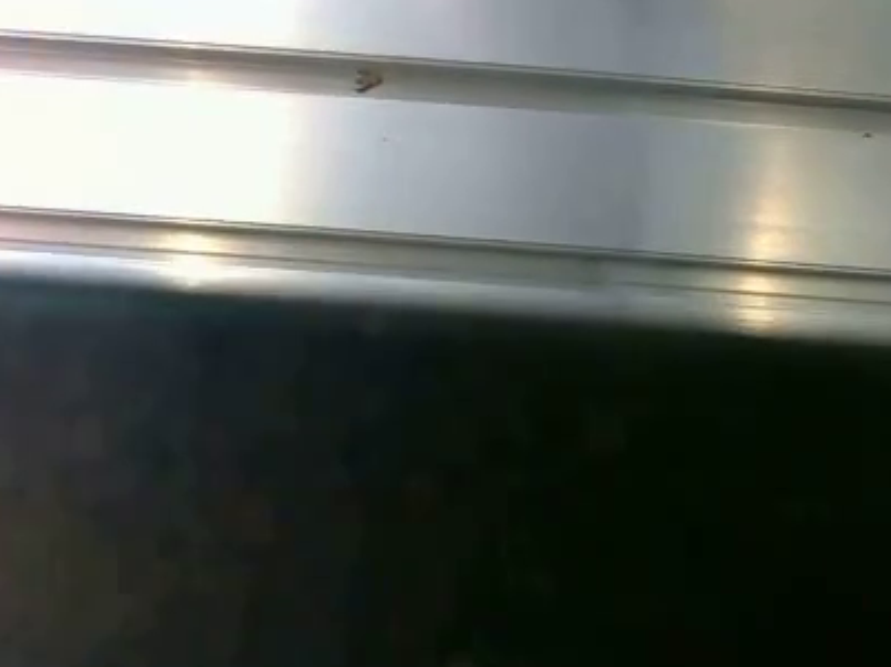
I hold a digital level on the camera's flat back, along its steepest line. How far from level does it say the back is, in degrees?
roughly 7°
